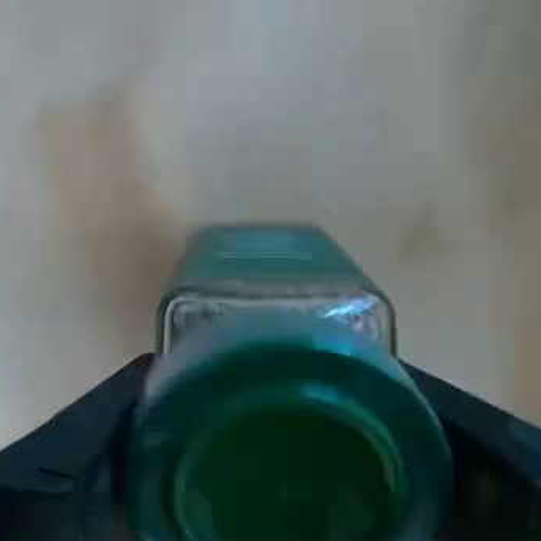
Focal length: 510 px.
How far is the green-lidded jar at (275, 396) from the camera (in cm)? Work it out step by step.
Actual span ≈ 3.6 cm
Endpoints: (144, 396), (421, 396)
Span in the image = 421 - 144 = 277 px
Distance = focal length · actual span / span in the image = 510 · 3.6 / 277 = 6.6 cm
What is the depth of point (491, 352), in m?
0.171
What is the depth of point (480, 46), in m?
0.148
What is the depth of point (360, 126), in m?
0.155
